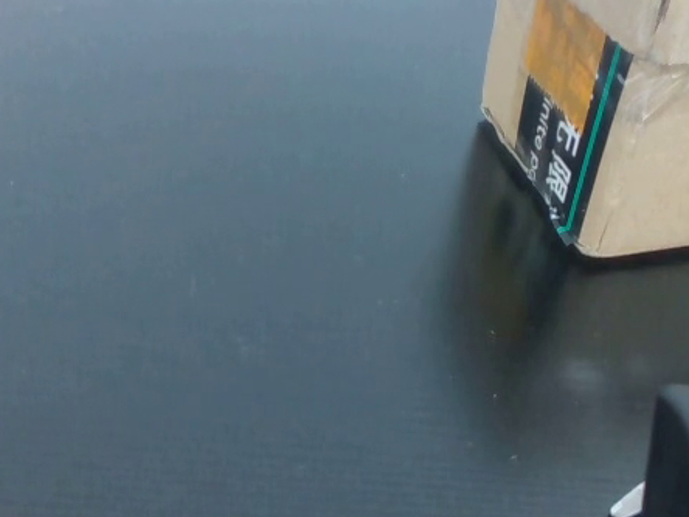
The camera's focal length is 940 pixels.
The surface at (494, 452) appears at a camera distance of 0.271 m.
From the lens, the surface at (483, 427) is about 0.278 m away.
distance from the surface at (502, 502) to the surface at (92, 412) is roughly 0.118 m
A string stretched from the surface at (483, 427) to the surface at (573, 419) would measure 0.029 m.
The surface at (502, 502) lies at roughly 0.258 m from the camera.
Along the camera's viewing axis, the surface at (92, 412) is 0.270 m out.
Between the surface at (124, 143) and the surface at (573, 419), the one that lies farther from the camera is the surface at (124, 143).
